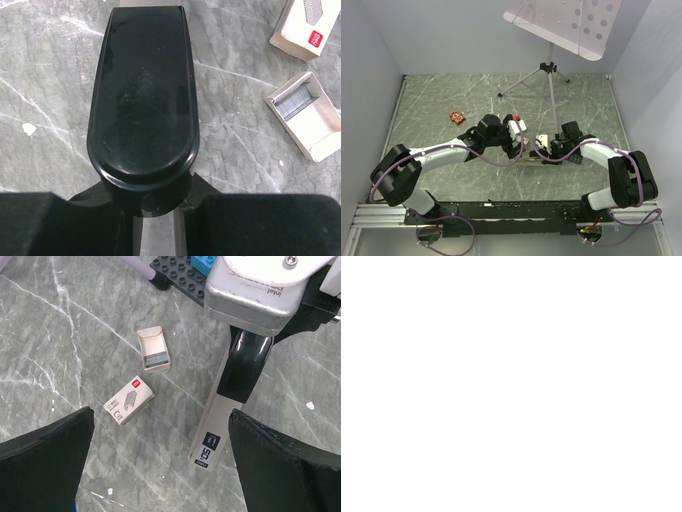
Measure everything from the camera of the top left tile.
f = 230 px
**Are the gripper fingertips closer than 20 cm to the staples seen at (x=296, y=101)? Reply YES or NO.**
YES.

